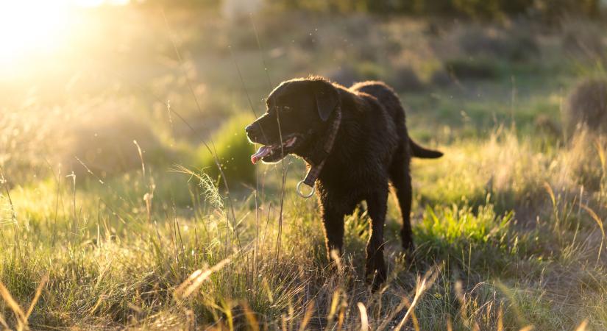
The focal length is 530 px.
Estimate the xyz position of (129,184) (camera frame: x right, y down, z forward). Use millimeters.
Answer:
(-2113, 236, 6480)

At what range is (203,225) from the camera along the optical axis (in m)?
3.84

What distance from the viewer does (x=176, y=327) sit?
252cm

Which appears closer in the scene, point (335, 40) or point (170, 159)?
point (170, 159)

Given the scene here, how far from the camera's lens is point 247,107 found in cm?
1161

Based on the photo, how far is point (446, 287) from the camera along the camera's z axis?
3223mm

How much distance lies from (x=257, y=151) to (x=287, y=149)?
19 centimetres

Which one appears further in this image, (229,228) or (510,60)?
(510,60)

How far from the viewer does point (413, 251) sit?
3.92m

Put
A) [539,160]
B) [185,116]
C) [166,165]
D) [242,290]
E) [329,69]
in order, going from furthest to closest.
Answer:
1. [329,69]
2. [185,116]
3. [166,165]
4. [539,160]
5. [242,290]

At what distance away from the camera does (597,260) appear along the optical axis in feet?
12.4

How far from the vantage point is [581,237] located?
166 inches

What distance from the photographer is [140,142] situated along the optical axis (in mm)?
8172

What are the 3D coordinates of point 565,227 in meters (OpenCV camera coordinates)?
(2.15, 0.51, 4.39)

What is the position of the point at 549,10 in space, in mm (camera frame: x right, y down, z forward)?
(10100, -6365, 21984)

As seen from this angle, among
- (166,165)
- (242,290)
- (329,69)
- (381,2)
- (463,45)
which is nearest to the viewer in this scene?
(242,290)

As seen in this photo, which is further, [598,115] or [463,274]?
[598,115]

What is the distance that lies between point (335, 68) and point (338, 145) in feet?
35.2

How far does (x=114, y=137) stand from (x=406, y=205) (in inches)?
201

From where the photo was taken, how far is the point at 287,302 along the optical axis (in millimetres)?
2990

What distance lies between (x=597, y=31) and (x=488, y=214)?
537 inches

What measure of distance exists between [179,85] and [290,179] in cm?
780

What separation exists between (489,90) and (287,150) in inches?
434
